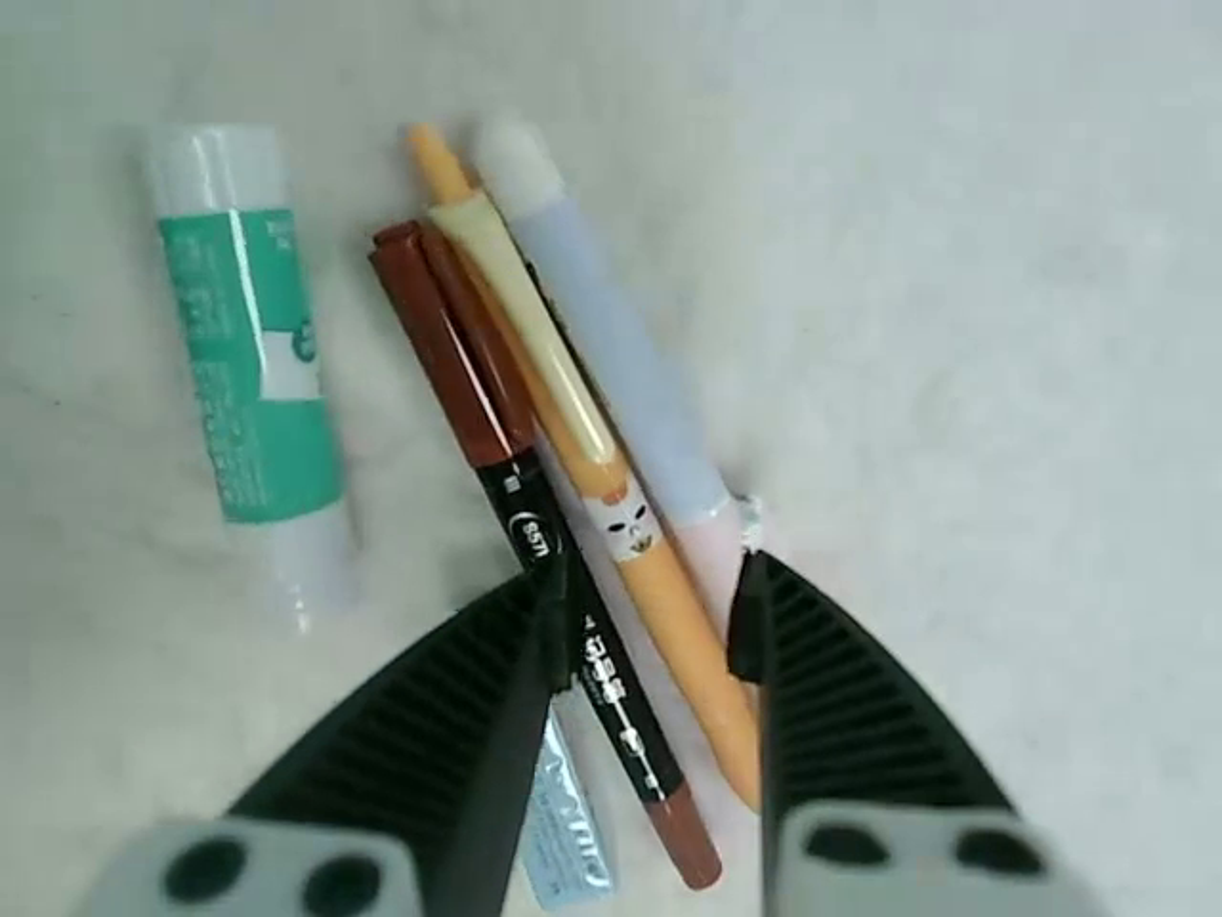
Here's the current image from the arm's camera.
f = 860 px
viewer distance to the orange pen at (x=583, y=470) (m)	0.151
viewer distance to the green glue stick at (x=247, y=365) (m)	0.137
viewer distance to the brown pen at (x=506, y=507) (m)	0.154
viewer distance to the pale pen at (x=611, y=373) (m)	0.155
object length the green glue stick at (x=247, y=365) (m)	0.084
